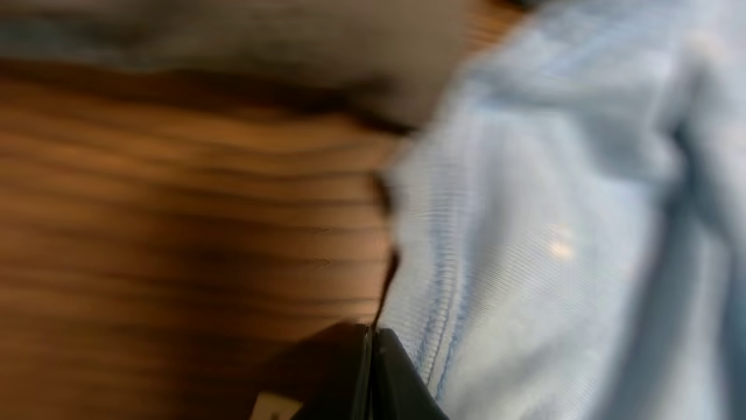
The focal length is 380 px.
TCP to the grey-blue cloth seen at (565, 307) along tool axis (cm): 1.5
the grey-blue cloth seen at (565, 307) L-R distance from jaws (cm; count right as positive): +5.6
